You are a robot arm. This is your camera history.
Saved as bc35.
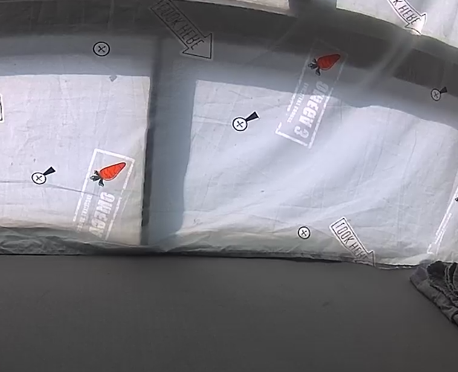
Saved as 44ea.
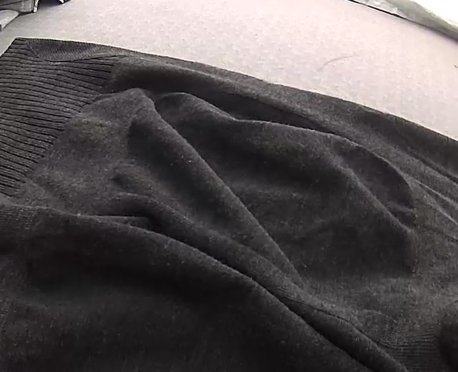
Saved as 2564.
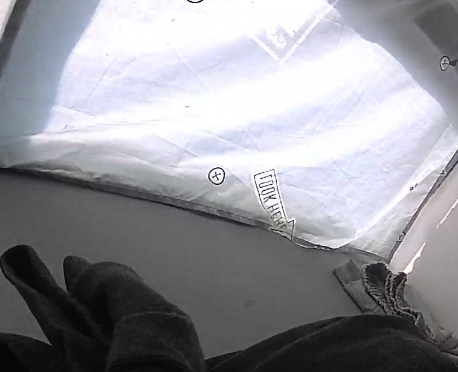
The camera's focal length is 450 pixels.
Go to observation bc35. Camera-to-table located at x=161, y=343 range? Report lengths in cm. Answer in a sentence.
The estimated depth of the table located at x=161, y=343 from the camera is 61.1 cm.
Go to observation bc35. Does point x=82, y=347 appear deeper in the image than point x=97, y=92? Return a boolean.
false
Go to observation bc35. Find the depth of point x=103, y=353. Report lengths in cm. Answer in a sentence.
The depth of point x=103, y=353 is 56.3 cm.
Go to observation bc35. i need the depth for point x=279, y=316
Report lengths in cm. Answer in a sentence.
The photo places point x=279, y=316 at a depth of 73.8 cm.
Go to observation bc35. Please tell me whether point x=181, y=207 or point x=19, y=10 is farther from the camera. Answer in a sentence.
Given point x=181, y=207 and point x=19, y=10, the farther one from the lens is point x=181, y=207.
